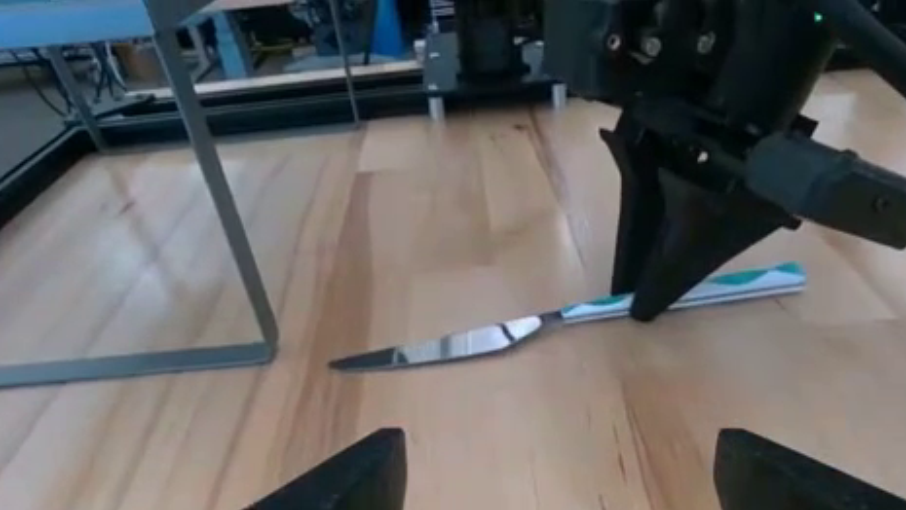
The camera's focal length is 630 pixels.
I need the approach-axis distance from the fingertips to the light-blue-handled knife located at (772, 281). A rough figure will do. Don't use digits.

twenty-one centimetres

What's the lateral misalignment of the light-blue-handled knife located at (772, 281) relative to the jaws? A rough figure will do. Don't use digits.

right by twelve centimetres

